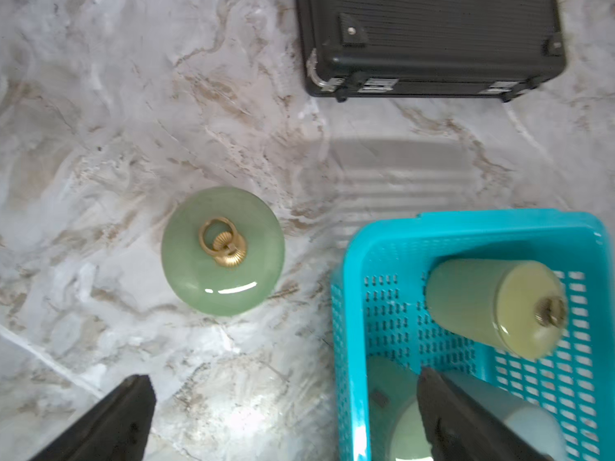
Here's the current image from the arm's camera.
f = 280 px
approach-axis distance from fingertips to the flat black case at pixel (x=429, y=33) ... 10 inches
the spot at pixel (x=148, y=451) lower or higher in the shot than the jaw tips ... Lower
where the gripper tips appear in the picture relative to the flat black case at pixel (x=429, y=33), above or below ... Below
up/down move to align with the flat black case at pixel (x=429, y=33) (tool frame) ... Up: 5 inches
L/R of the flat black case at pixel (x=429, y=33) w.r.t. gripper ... Right
